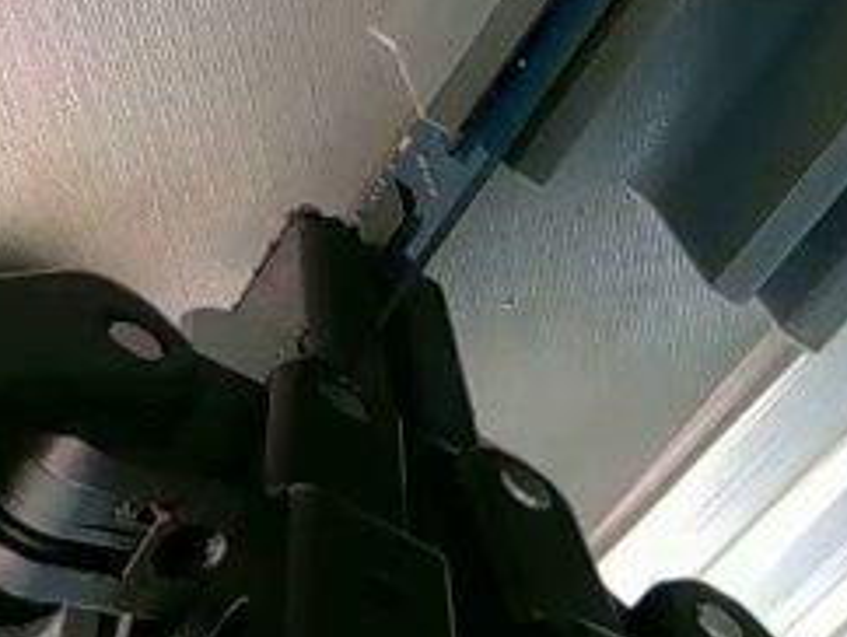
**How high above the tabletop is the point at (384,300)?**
approximately 1.8 cm

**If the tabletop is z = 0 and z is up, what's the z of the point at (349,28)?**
approximately 0.0 cm

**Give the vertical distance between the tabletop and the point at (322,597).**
approximately 7.9 cm

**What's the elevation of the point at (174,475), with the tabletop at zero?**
approximately 5.8 cm

